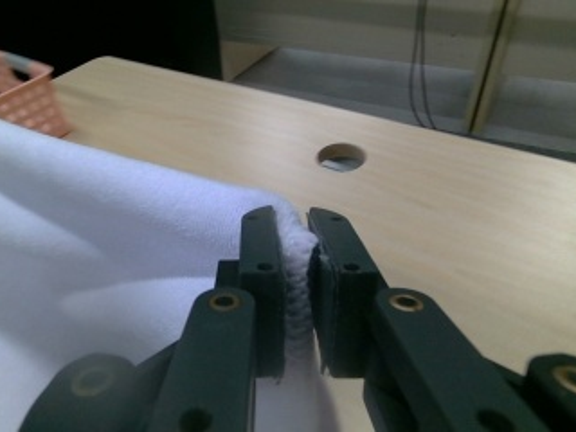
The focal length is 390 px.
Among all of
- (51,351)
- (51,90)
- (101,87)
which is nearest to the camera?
(51,351)

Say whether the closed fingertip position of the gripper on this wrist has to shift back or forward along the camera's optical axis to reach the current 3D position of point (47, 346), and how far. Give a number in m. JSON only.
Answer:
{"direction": "forward", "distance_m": 0.146}

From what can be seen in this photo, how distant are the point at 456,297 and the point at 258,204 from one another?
0.21m

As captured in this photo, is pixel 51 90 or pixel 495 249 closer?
pixel 495 249

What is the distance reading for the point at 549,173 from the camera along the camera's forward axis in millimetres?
362

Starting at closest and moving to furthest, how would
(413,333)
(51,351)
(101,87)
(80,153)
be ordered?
(413,333), (80,153), (51,351), (101,87)

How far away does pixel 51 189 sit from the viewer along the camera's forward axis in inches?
6.38

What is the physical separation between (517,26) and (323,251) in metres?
1.42

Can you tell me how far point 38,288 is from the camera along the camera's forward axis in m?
0.29

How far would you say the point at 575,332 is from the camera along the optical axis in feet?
0.84

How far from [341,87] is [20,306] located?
1740 mm

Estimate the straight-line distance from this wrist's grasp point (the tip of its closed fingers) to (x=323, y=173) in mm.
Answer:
284

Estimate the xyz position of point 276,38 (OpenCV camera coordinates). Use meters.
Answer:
(-0.052, -0.747, 1.643)

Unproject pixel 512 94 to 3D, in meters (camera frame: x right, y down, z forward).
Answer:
(0.892, -0.487, 1.631)

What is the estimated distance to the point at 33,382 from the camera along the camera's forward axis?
0.25 m

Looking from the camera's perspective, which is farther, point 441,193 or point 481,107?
point 481,107

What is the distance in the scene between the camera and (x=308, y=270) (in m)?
0.09

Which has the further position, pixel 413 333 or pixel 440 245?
pixel 440 245

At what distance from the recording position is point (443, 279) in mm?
291

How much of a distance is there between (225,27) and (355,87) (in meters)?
0.64

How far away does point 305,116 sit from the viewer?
0.47 metres

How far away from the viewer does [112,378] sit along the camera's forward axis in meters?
0.05

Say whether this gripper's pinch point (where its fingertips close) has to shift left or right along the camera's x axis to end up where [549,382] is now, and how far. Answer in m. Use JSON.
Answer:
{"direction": "right", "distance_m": 0.035}

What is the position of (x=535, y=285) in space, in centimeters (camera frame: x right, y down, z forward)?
(16.9, 4.8, 28.2)

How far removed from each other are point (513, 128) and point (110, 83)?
1411 mm

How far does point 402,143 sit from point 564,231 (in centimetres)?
16.2

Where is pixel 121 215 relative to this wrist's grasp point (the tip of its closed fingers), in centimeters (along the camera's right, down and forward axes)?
(-6.2, -0.7, 2.9)
